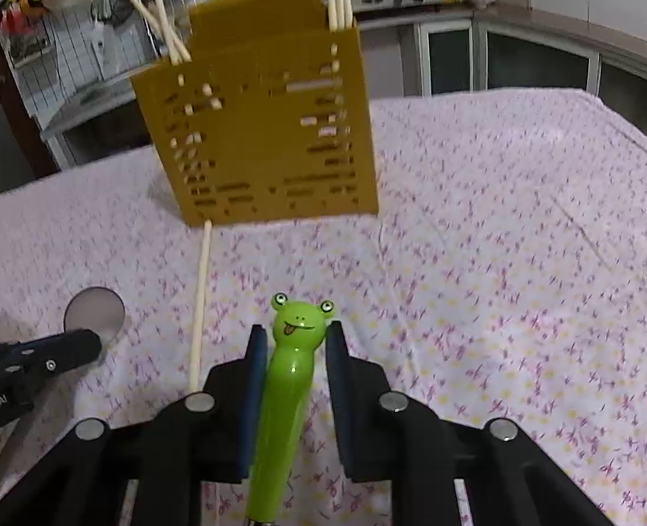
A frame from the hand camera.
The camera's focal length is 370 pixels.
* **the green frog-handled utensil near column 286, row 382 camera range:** 10.9 centimeters
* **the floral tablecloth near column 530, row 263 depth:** 19.7 centimeters
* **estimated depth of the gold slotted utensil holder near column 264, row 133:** 22.1 centimeters
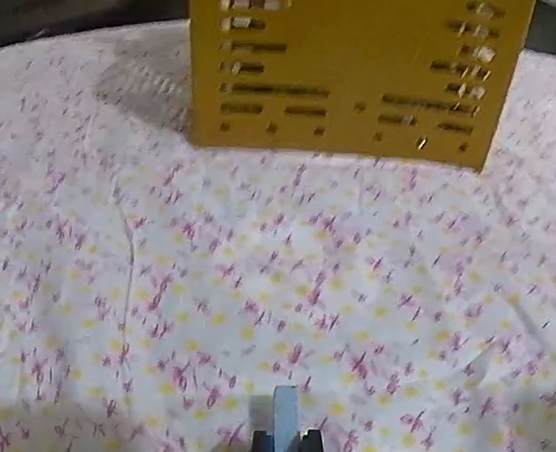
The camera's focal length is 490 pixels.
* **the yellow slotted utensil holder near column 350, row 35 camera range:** 20.6 centimeters
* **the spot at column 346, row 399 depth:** 14.1 centimeters
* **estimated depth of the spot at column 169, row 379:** 14.3 centimeters
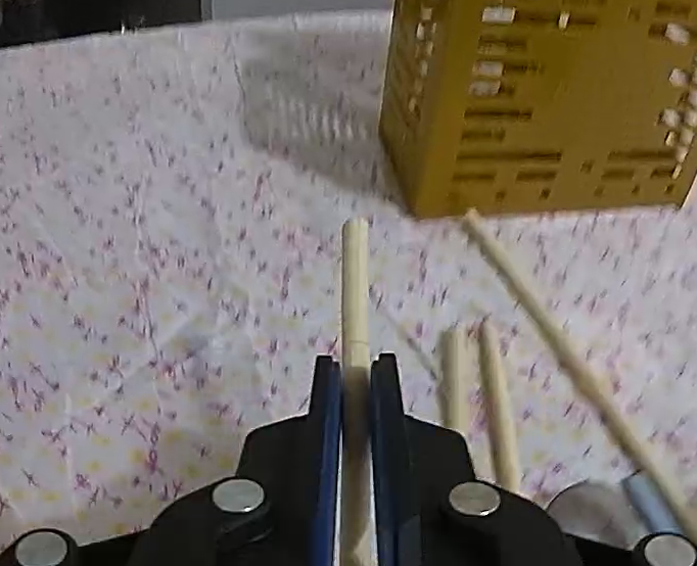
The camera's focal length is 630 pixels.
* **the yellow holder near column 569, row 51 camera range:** 22.2 centimeters
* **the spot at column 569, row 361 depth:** 22.3 centimeters
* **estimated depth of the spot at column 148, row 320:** 21.9 centimeters
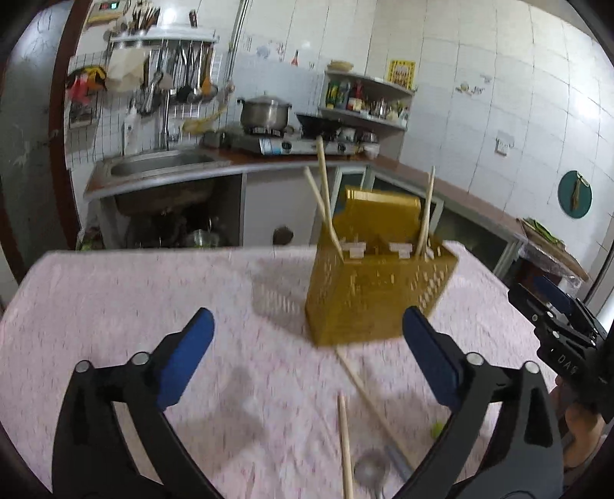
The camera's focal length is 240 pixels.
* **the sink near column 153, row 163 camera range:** 81.6 centimeters
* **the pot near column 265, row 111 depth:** 99.8 centimeters
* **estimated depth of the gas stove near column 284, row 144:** 102.1 centimeters
